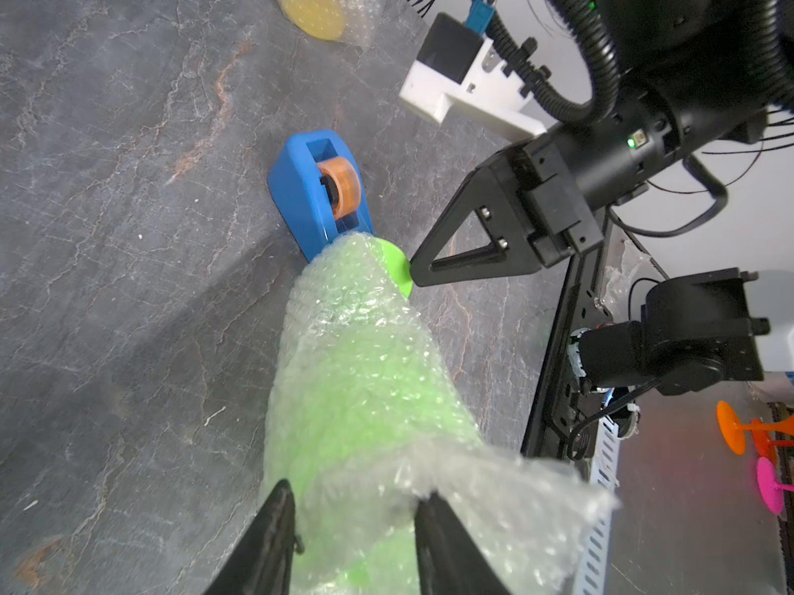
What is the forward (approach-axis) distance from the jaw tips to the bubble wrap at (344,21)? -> 14.2 in ahead.
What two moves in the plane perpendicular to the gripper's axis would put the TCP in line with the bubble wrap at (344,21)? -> Go 0.3 in left and 6.8 in up.
